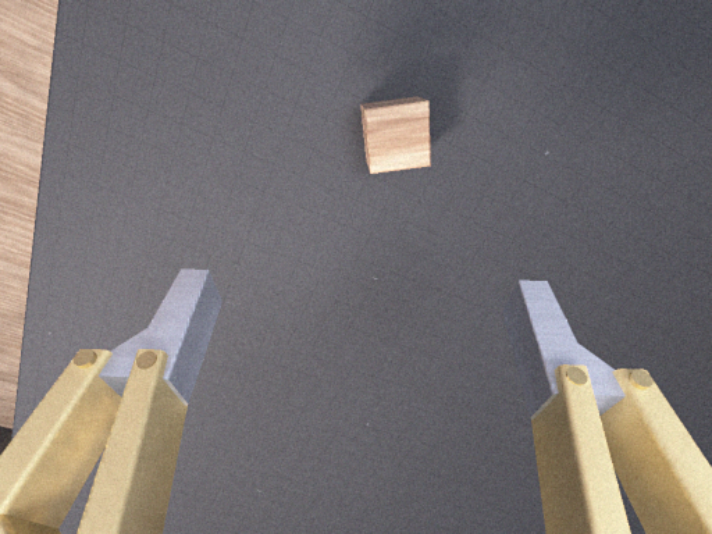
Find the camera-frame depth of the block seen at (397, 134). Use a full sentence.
The estimated depth of the block seen at (397, 134) from the camera is 0.180 metres.
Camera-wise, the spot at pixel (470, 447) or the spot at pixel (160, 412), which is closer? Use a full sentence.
The spot at pixel (470, 447) and the spot at pixel (160, 412) differ in depth, and the closer of them is the spot at pixel (160, 412).
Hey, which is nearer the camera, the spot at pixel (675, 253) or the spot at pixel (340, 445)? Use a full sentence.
The spot at pixel (675, 253) and the spot at pixel (340, 445) differ in depth, and the closer of them is the spot at pixel (675, 253).
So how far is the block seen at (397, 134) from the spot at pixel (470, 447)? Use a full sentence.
In the real scene, the block seen at (397, 134) and the spot at pixel (470, 447) are separated by 0.271 metres, point to point.
